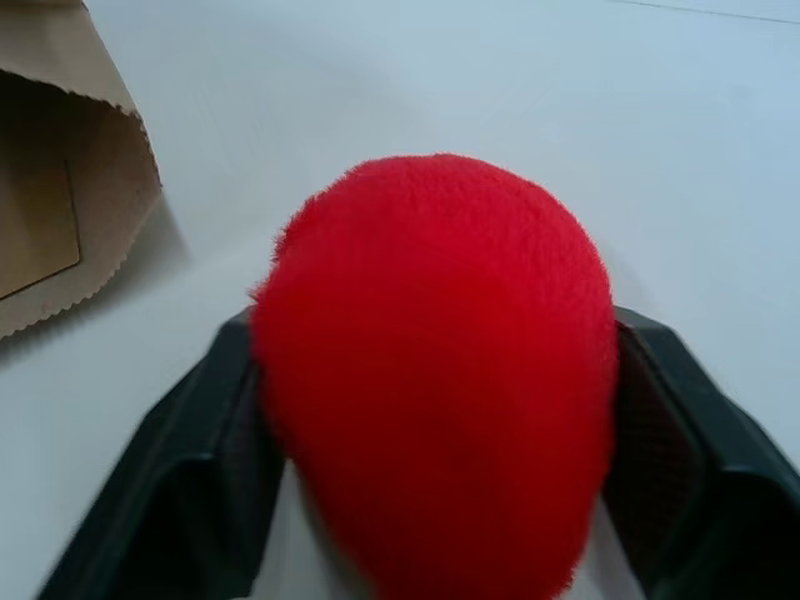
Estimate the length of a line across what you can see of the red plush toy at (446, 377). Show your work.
True size ≈ 4.9 cm
Edges: (265, 377), (615, 377)
Size in pixels = 615 - 265 = 350 px
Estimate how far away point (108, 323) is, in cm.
9.9
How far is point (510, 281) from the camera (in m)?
0.06
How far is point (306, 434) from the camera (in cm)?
6.5
